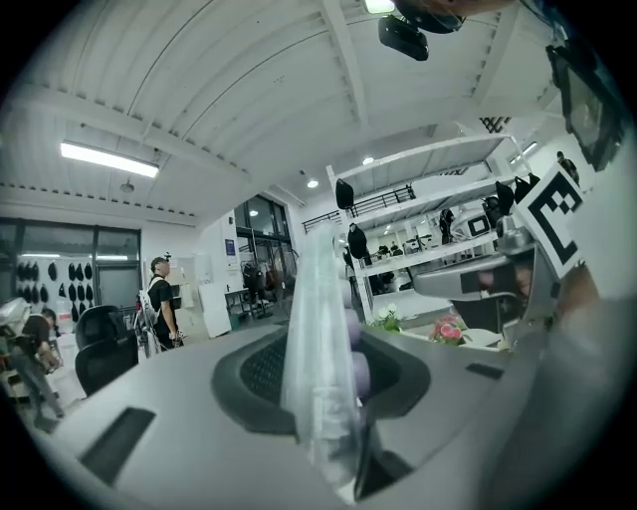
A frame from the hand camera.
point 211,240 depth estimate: 319.1 centimeters.
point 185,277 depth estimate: 214.5 centimeters.
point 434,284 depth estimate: 13.0 centimeters.
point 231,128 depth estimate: 129.5 centimeters.
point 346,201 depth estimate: 114.5 centimeters.
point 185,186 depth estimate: 186.3 centimeters.
